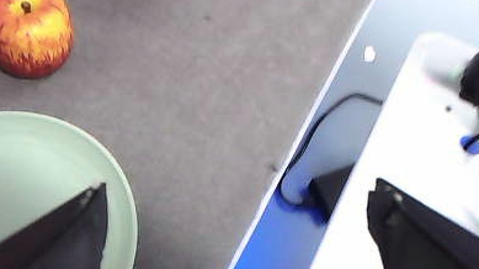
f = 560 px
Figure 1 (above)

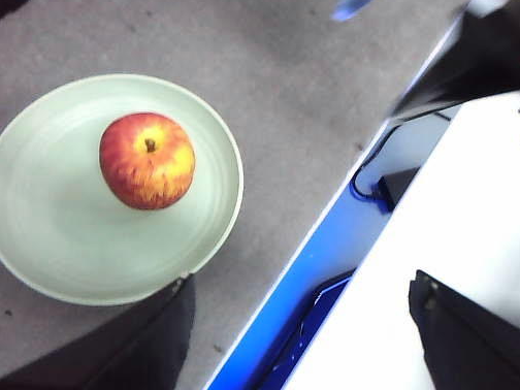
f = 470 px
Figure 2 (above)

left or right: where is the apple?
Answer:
Left
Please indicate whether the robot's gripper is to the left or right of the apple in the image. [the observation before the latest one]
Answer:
Right
